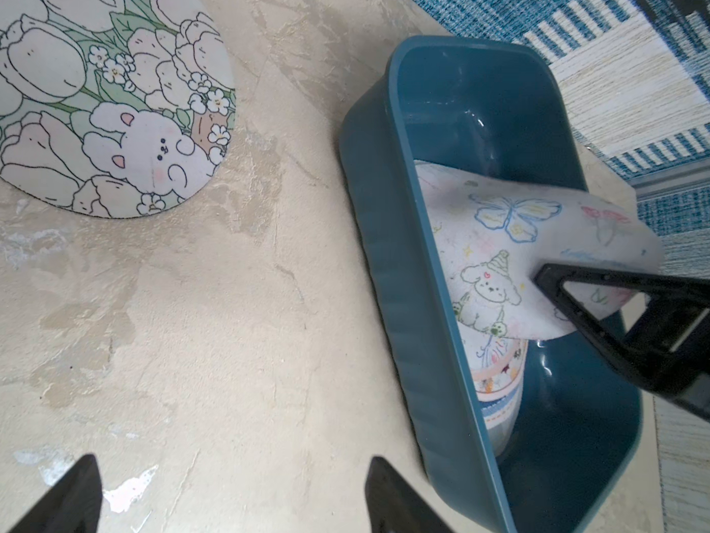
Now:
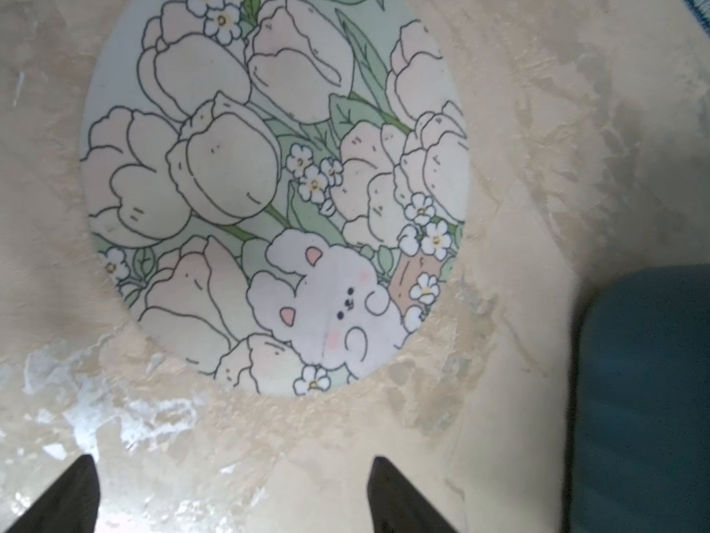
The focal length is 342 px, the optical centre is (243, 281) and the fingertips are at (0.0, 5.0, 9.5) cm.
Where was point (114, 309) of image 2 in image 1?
out of view
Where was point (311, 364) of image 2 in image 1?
[147, 192]
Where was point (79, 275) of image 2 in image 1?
out of view
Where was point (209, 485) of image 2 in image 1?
[91, 289]
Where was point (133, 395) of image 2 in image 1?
[10, 230]
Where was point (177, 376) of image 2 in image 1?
[43, 214]
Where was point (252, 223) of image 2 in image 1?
[73, 100]
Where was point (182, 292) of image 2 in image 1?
[30, 151]
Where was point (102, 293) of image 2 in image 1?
out of view
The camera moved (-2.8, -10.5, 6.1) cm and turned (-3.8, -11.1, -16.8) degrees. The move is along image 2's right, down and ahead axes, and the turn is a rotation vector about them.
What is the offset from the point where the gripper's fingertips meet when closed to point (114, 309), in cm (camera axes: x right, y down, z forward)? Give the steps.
Match in image 1: out of view, so can't triangulate
Depth by eye ≈ 12.6 cm
Right of the camera = (x − centre x) × depth ÷ focal length = (114 − 243) × 12.6 ÷ 342 = -4.8 cm
Down from the camera = (y − centre y) × depth ÷ focal length = (309 − 281) × 12.6 ÷ 342 = 1.0 cm
Offset = (right, down, depth) − fingertips = (-4.8, 1.0, 12.6) − (0.0, 5.0, 9.5) = (-4.8, -4.0, 3.1) cm
Between the fingers? no
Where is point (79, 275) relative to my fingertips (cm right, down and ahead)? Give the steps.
Match in image 1: out of view, so can't triangulate
Depth by eye ≈ 12.3 cm
Right of the camera = (x − centre x) × depth ÷ focal length = (79 − 243) × 12.3 ÷ 342 = -5.9 cm
Down from the camera = (y − centre y) × depth ÷ focal length = (275 − 281) × 12.3 ÷ 342 = -0.2 cm
Offset = (right, down, depth) − fingertips = (-5.9, -0.2, 12.3) − (0.0, 5.0, 9.5) = (-5.9, -5.2, 2.8) cm
Between the fingers? no
